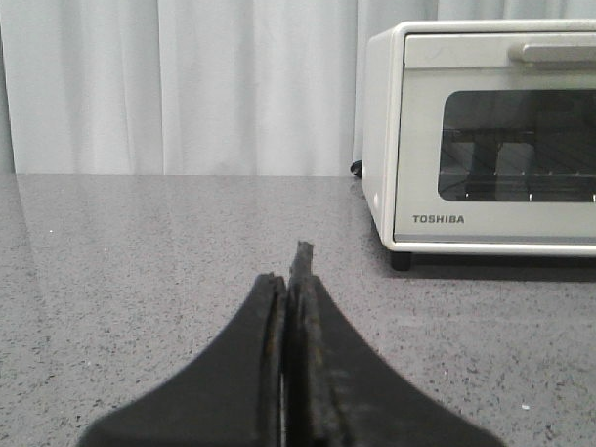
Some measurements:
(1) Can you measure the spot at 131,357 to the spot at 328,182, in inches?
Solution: 19.2 in
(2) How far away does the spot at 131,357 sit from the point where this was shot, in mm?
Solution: 305 mm
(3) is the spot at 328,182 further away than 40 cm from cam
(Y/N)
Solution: Y
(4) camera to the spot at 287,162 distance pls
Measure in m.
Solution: 0.773 m
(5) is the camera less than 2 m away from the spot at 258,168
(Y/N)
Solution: Y
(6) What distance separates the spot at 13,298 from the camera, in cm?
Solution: 37.9 cm
